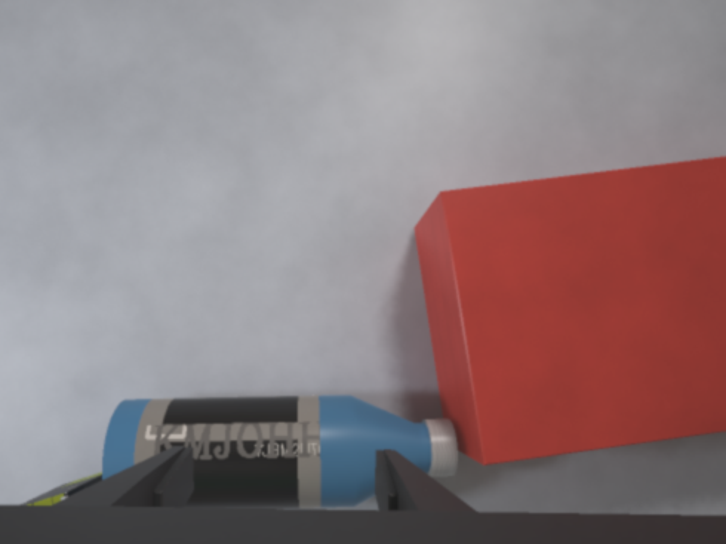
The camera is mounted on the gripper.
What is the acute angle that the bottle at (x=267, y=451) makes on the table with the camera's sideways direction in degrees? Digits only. 2
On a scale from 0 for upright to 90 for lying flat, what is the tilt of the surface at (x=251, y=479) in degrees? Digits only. 72
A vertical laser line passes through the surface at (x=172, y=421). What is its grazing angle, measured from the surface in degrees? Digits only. 49
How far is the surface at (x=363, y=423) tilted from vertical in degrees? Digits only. 46
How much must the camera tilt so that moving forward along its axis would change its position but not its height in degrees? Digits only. 78
